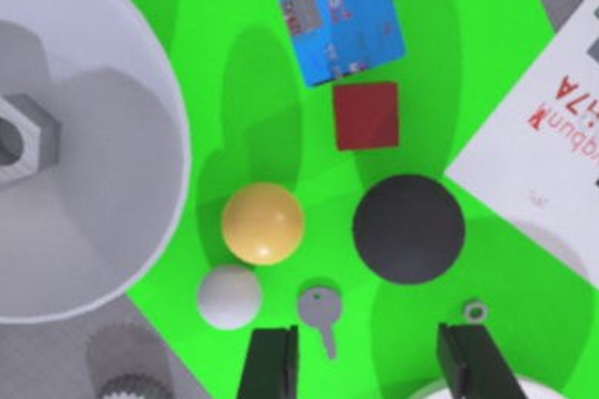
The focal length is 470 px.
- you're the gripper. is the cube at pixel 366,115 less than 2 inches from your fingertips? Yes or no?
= No.
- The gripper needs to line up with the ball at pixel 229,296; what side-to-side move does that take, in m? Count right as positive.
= -0.058
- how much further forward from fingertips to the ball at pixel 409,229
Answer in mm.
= 101
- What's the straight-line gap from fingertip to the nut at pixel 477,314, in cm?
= 19.3
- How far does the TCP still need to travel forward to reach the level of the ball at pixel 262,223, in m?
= 0.113
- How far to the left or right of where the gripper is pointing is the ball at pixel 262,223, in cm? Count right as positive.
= -3.9
